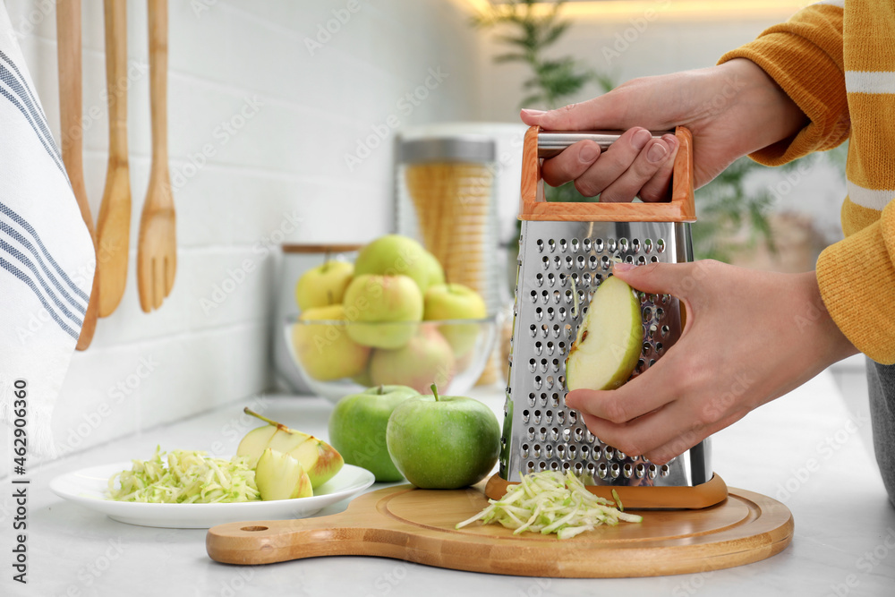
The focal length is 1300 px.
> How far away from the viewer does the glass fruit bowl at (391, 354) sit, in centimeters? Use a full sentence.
Relative to the camera, the glass fruit bowl at (391, 354) sits at a depth of 123.8 cm.
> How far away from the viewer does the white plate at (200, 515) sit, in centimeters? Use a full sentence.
Relative to the camera, the white plate at (200, 515) sits at a depth of 83.6 cm.
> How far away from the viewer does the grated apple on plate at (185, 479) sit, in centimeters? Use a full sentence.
Relative to the camera, the grated apple on plate at (185, 479) sits at a depth of 86.2 cm.
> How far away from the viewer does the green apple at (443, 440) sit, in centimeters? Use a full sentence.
Relative to the camera, the green apple at (443, 440) sits at a depth of 89.4 cm.
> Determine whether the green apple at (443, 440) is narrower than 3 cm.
No.
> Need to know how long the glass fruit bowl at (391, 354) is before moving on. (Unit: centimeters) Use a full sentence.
The maximum extent of the glass fruit bowl at (391, 354) is roughly 19.3 cm.
